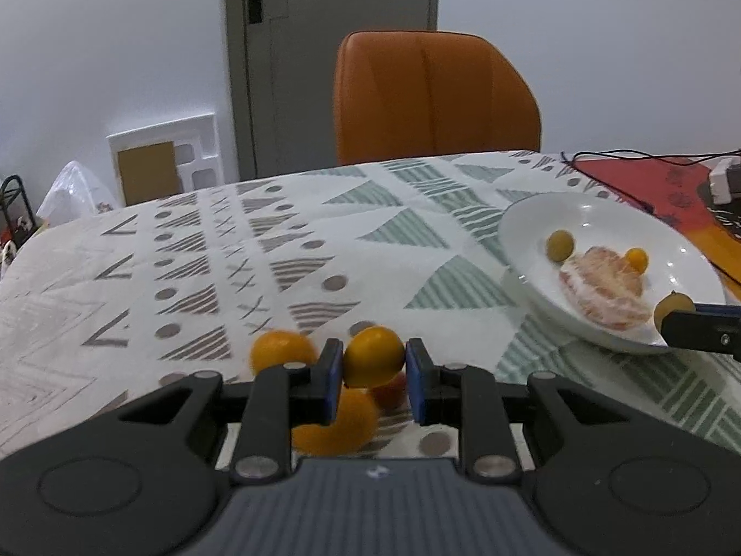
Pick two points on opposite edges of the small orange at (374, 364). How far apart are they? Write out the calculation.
True span ≈ 2.2 cm
Edge pixels: (374, 326), (374, 388)
Span in pixels = 388 - 326 = 62 px
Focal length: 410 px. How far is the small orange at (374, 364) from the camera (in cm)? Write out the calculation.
Distance from the camera = focal length · true span / span in pixels = 410 · 2.2 / 62 = 14.5 cm
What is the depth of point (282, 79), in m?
1.49
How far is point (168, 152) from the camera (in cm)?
141.6
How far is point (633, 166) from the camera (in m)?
0.58
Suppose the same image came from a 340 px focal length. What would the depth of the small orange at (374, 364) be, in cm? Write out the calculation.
Distance from the camera = focal length · true span / span in pixels = 340 · 2.2 / 62 = 12.1 cm
